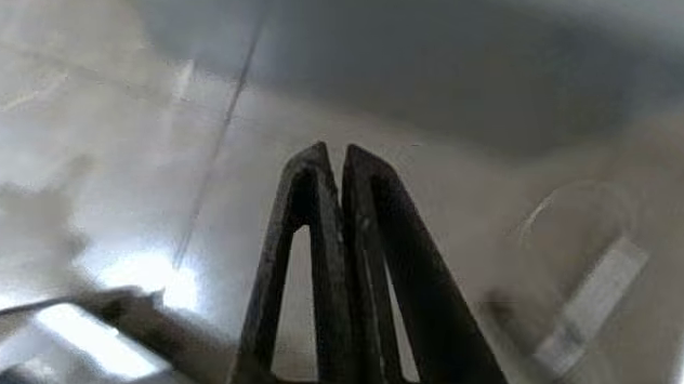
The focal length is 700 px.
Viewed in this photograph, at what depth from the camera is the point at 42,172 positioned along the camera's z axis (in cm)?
107.2

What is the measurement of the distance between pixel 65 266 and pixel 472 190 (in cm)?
64.6

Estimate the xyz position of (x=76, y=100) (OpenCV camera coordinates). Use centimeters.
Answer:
(-42.6, -14.8, 108.7)

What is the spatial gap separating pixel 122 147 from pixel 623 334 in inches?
32.52

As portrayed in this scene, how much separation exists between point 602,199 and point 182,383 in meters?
0.699

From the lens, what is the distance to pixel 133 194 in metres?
1.080

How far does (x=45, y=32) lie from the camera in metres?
1.094

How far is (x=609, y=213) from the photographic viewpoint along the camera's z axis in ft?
3.689

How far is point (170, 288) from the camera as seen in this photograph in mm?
1065

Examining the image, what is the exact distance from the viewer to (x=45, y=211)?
106.5 centimetres

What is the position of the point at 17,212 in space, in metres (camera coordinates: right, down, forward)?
(-0.512, 0.032, 1.062)

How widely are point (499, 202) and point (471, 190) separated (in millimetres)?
47

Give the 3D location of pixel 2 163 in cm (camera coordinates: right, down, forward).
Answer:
(-54.0, -4.5, 106.8)

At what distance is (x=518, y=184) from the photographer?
44.15 inches

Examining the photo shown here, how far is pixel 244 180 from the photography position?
1094mm

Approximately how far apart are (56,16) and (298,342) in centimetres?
64.9

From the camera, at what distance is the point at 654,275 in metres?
1.118
